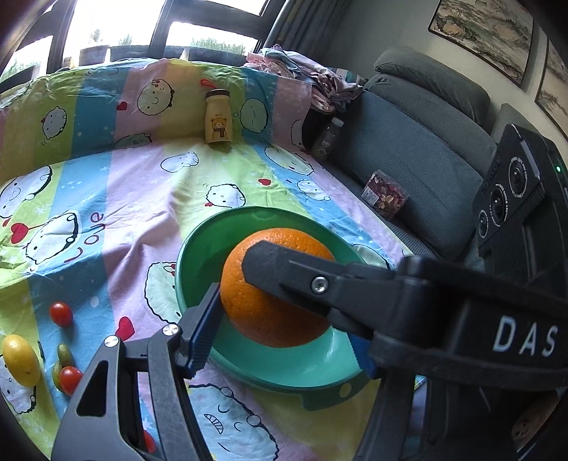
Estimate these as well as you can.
Question: Need depth of pixel x=306, y=132 from the camera. (in cm) Digits only.
Answer: 69.9

Question: Length of the straight line joining pixel x=346, y=149 and pixel x=125, y=267, in cm? Digits only.
Answer: 69.6

Question: Let me know the depth of pixel x=413, y=149. (in cm) Digits only.
Answer: 58.8

